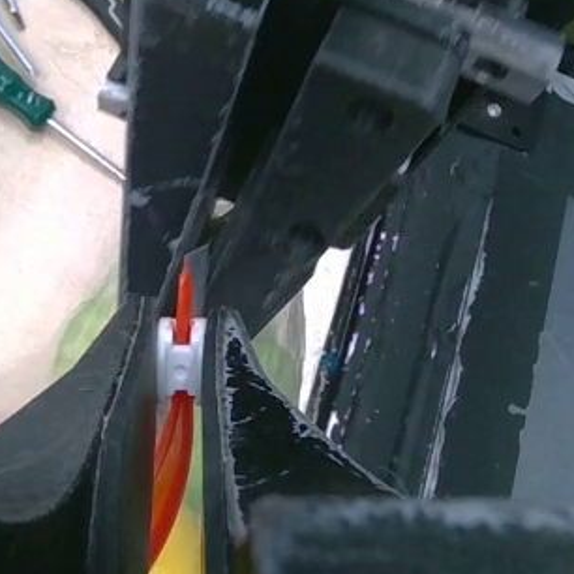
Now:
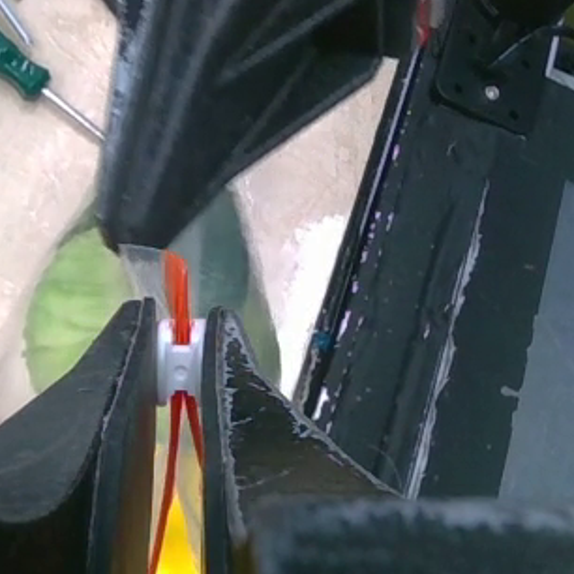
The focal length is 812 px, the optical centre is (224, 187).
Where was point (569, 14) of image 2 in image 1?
[569, 29]
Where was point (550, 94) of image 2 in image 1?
[552, 110]
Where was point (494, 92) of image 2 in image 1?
[496, 110]
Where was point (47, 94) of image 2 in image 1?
[53, 125]
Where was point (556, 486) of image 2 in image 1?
[562, 497]
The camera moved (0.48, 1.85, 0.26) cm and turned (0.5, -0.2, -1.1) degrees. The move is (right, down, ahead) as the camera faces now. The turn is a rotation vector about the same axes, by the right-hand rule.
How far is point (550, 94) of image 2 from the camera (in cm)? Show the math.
In image 1: (552, 110)
Lens distortion: small
Corrected for the turn = (552, 110) rotated by (-0.5, 0.2, 1.1) degrees = (556, 123)
Shift in y = 123 - 94 = 29 px
Pixels from centre = 123 - 187 = -64 px
Depth = (focal length · move down - pixels from centre · move ahead) / shift = (812 · 1.85 - (-64) · 0.26) / 29 = (1502.2 - (-16.64)) / 29 = 1518.84 / 29 = 52.4 cm
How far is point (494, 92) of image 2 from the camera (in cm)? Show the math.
In image 1: (496, 110)
Lens distortion: small
Corrected for the turn = (496, 110) rotated by (-0.5, 0.2, 1.1) degrees = (500, 122)
Shift in y = 122 - 92 = 30 px
Pixels from centre = 122 - 187 = -65 px
Depth = (focal length · move down - pixels from centre · move ahead) / shift = (812 · 1.85 - (-65) · 0.26) / 30 = (1502.2 - (-16.9)) / 30 = 1519.1 / 30 = 50.6 cm
